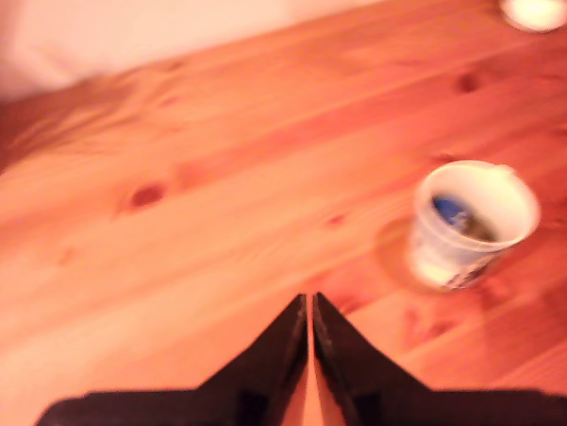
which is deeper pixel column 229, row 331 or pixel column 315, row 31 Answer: pixel column 315, row 31
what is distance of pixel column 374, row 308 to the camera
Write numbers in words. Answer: thirty-five centimetres
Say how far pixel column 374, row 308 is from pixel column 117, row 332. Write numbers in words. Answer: twenty-one centimetres
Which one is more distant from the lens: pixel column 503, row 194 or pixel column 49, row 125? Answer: pixel column 49, row 125
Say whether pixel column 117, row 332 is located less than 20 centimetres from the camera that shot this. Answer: no
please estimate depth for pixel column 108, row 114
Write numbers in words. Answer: forty-nine centimetres
